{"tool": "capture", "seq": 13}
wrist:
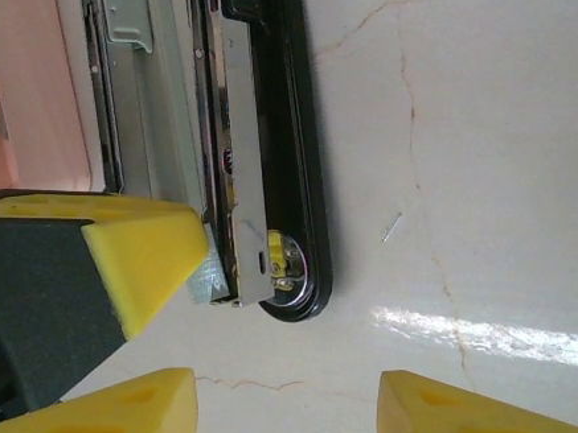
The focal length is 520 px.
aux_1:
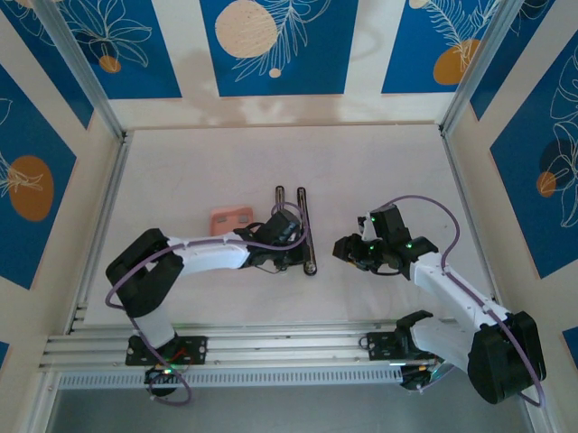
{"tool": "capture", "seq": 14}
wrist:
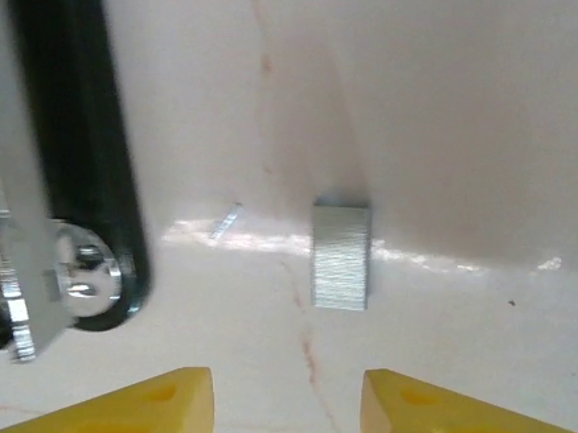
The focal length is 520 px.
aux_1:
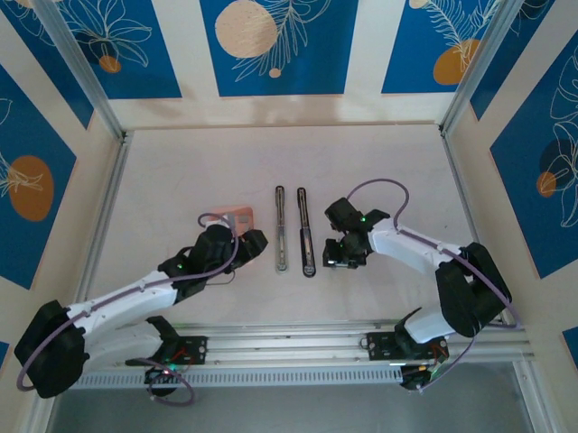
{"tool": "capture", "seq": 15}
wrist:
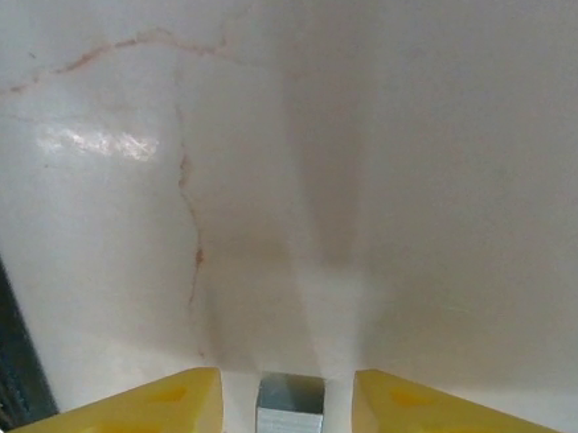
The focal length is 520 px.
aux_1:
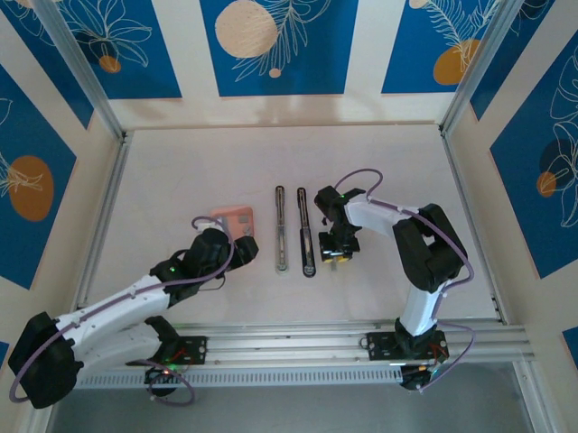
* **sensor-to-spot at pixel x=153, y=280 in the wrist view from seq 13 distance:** 149 mm
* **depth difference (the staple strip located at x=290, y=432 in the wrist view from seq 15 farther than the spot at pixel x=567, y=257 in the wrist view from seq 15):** 30 mm
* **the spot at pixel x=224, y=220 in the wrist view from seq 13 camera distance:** 174 mm
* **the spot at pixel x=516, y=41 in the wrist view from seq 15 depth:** 60 mm
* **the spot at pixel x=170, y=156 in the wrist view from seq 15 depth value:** 74 mm
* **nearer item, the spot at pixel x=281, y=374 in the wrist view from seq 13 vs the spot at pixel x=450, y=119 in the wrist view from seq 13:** the spot at pixel x=450, y=119 in the wrist view from seq 13
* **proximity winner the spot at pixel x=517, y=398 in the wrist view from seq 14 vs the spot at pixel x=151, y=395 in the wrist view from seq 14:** the spot at pixel x=151, y=395 in the wrist view from seq 14
